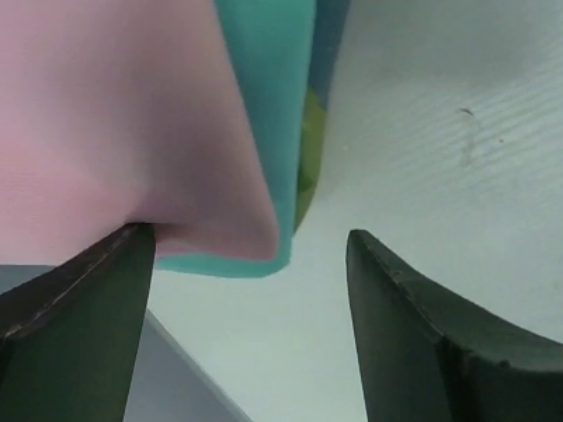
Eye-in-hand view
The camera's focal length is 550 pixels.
Operator: Determine whether the spot at column 52, row 304 is positioned at a distance of less than 22 centimeters from the camera. True or false?
Robot: True
Operator: How far apart are the spot at column 508, row 362 and the spot at column 10, row 24 in real space, point to point in centimeters?
Robot: 10.4 centimeters
Operator: Depth to the spot at column 35, row 384, please. (in centimeters)
Robot: 7.8 centimeters
Operator: does the spot at column 10, row 24 sit closer to the lens than the spot at column 447, row 358 does
True or false?
Robot: False
